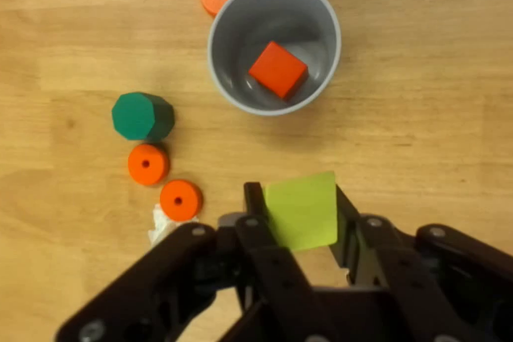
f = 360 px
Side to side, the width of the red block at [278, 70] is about 36 mm.
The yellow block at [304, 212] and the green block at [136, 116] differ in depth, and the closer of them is the yellow block.
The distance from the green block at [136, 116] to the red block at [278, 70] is 114 mm.
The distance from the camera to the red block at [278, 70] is 256 mm.
